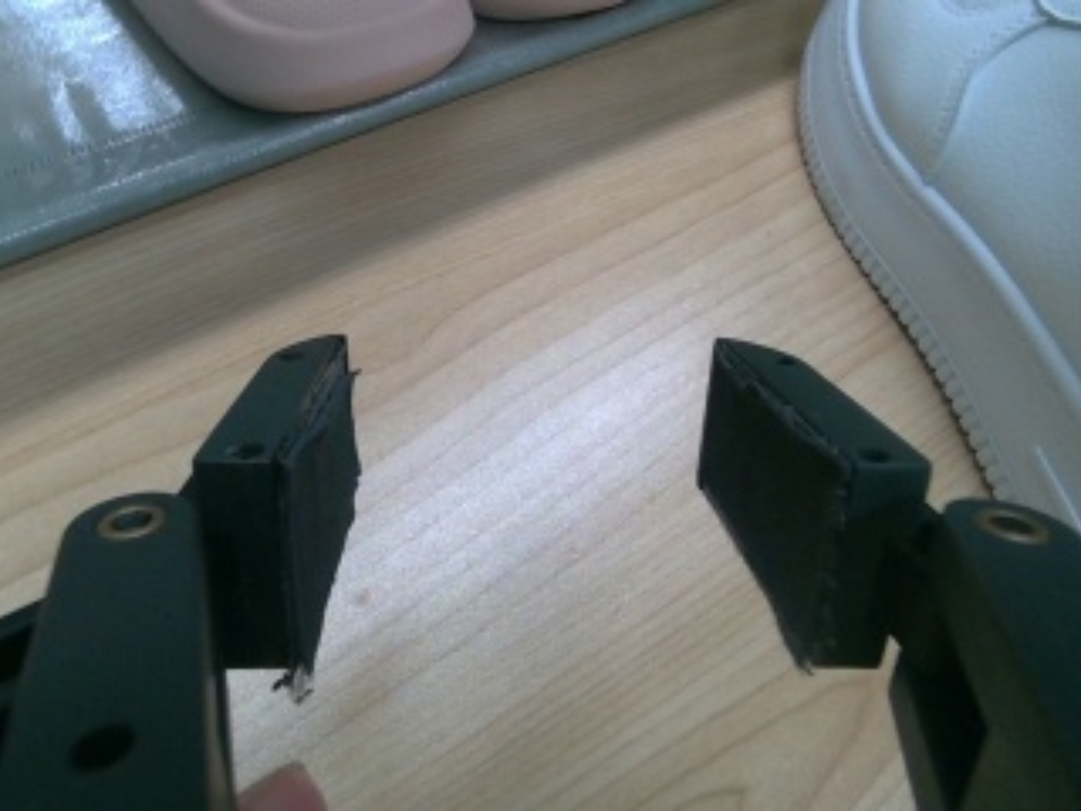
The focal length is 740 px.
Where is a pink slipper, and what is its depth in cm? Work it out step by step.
Position in the image: (292, 55)
Opposite edges: (180, 55), (454, 55)
Apparent size = 454 − 180 = 274 px
True size ≈ 7.9 cm
Distance = focal length × true size / apparent size = 740 × 7.9 / 274 = 21.3 cm
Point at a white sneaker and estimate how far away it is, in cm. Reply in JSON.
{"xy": [1001, 109], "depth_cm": 18.5}
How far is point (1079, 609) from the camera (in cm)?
6.1
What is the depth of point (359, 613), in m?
0.156
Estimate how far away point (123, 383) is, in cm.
17.6
